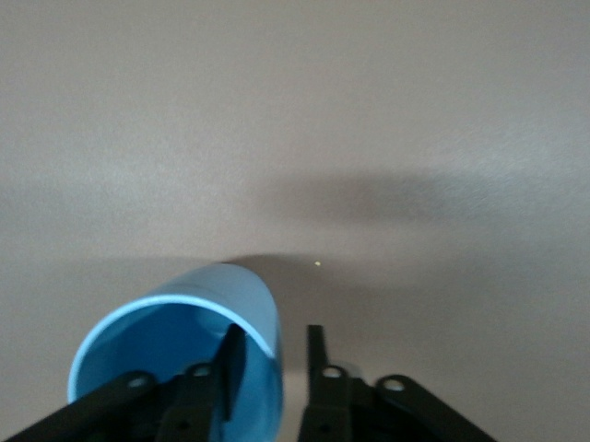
Of the two, the light-blue cup at pixel 176,354 and the point at 156,248, the one nearest the camera is the light-blue cup at pixel 176,354.
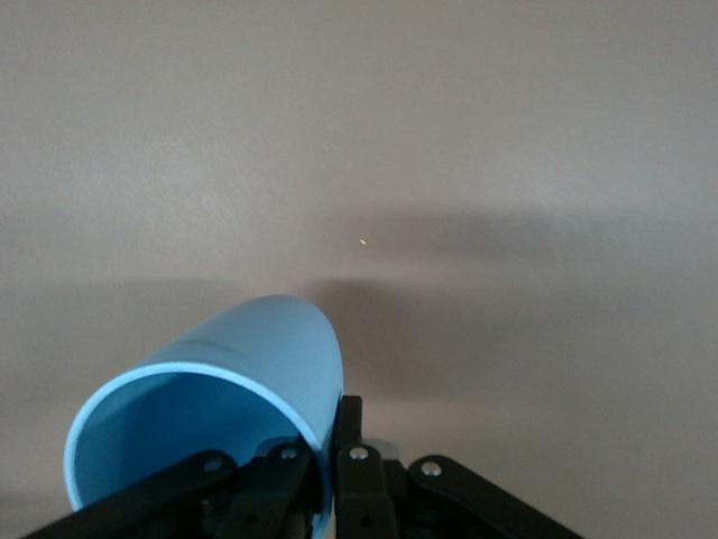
Of the two, the cup at pixel 264,355 and the point at 242,200, the one nearest the camera is the cup at pixel 264,355.
